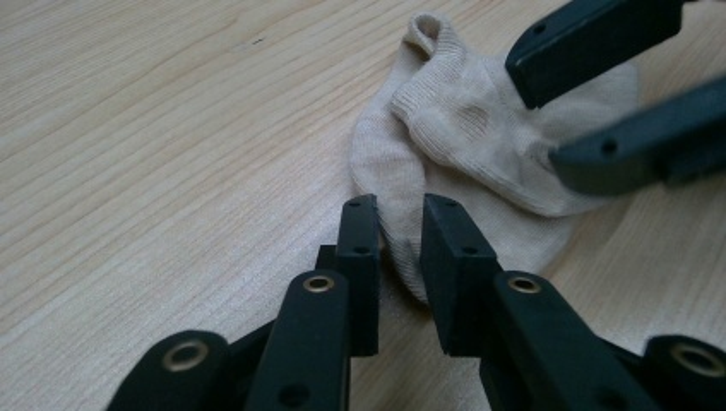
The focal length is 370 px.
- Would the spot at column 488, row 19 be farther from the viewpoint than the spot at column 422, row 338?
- yep
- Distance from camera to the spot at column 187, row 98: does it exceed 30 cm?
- nope
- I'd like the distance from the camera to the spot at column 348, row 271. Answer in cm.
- about 7.2 cm
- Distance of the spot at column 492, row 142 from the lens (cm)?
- about 11.8 cm
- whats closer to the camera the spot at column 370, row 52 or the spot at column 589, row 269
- the spot at column 589, row 269
